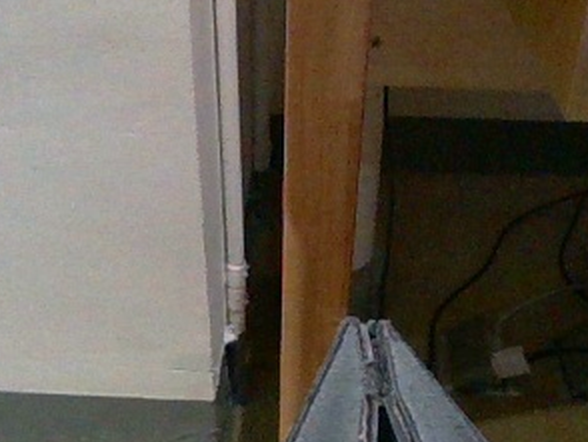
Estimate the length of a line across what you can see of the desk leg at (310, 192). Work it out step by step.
Physical size ~ 3.6 cm
Edge pixels: (284, 192), (354, 194)
Size in the image = sqrt((354 - 284)**2 + (194 - 192)**2) = 70 px
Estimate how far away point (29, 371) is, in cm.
90.9
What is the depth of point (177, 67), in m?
0.71
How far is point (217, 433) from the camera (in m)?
0.95
